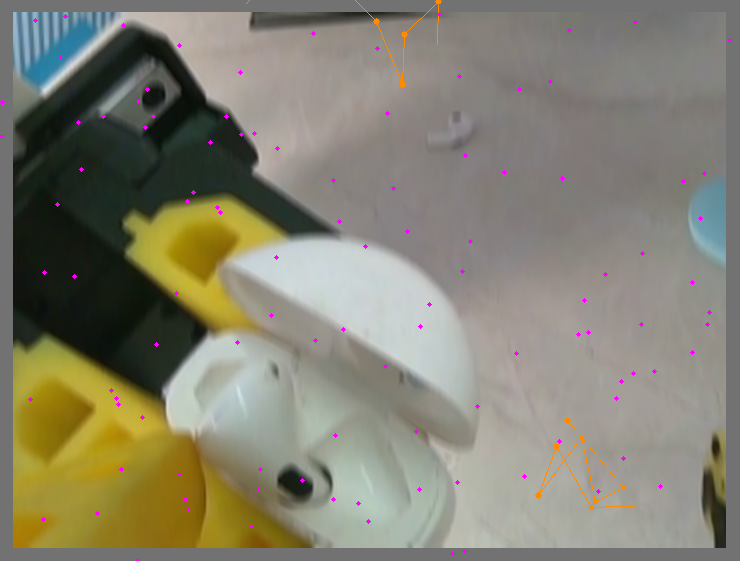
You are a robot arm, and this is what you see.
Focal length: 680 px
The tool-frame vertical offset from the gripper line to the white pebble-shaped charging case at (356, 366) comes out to 0.8 cm up.
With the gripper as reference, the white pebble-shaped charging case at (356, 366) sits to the left.
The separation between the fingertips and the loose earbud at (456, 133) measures 34.6 cm.
